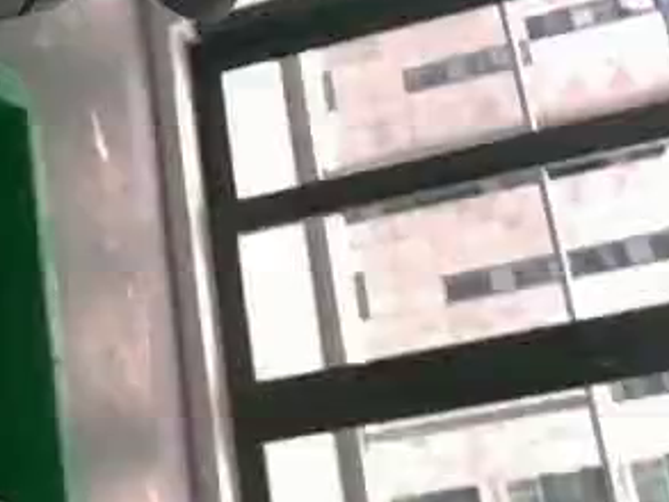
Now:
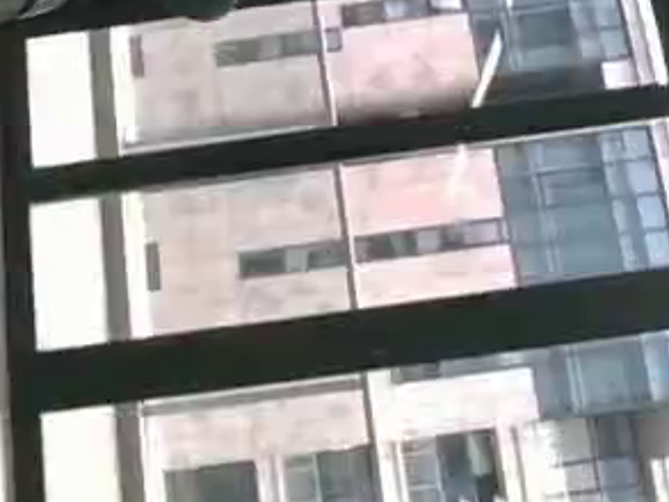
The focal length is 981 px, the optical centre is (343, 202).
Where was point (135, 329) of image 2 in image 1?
[350, 358]
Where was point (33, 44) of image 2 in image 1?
[227, 83]
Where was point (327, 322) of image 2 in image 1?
[542, 336]
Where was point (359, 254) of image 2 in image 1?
[570, 268]
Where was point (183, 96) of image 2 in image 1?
[378, 124]
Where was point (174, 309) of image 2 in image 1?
[386, 336]
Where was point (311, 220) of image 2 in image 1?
[515, 238]
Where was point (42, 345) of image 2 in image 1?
[260, 376]
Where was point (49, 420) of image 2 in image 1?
[272, 452]
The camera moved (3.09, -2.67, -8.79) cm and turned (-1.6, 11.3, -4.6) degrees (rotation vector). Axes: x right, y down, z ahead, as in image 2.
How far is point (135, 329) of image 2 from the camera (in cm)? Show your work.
Same point in image 1: (350, 358)
Lens distortion: small
With the camera's turn undone = (350, 358) rotated by (1.6, -11.3, 4.6) degrees = (143, 325)
Shift in x = 143 − 135 = 8 px, too small to triangulate
Depth by eye ≈ 259.0 cm
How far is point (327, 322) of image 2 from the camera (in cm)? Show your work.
Same point in image 1: (542, 336)
Lens distortion: small
With the camera's turn undone = (542, 336) rotated by (1.6, -11.3, 4.6) degrees = (336, 313)
Shift in x = 336 − 327 = 9 px, too small to triangulate
Depth by eye ≈ 250.8 cm
